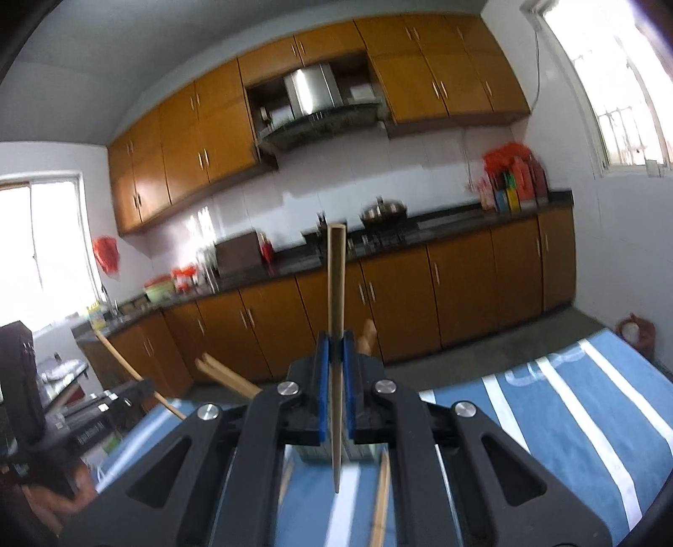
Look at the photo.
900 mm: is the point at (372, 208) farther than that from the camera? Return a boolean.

true

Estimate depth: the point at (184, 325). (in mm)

1616 mm

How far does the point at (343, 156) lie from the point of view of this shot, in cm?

178.4 cm

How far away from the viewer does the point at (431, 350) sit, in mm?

1478 mm

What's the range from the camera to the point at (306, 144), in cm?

174.7 cm

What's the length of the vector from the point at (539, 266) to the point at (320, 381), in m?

1.756 m

